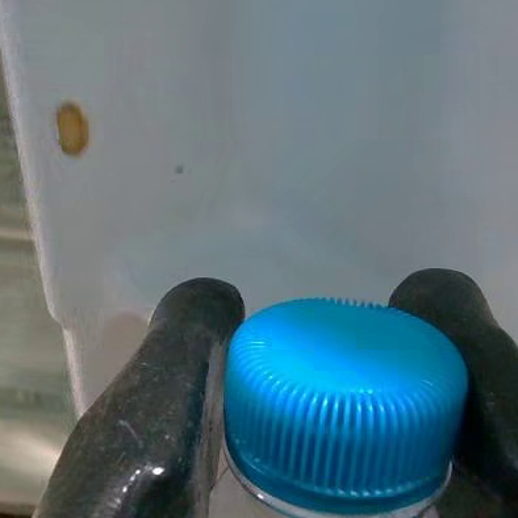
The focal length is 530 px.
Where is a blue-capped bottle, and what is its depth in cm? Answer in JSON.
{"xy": [346, 392], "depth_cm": 5.9}
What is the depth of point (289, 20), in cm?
16.3
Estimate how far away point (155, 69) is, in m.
0.151
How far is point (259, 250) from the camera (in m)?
0.193
